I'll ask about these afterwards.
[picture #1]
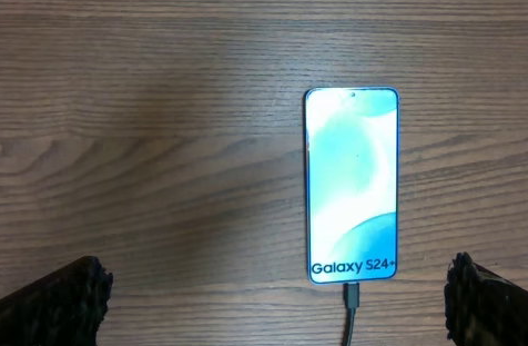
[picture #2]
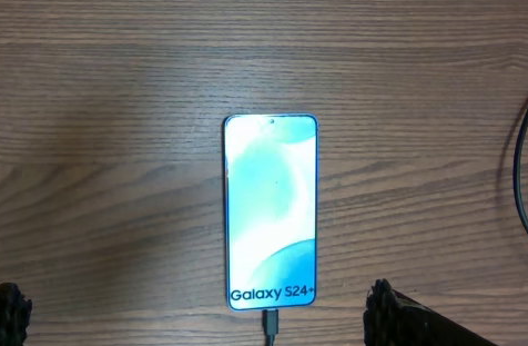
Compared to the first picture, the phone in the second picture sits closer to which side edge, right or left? Left
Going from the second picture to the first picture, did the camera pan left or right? Left
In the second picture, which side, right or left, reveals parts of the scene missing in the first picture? Right
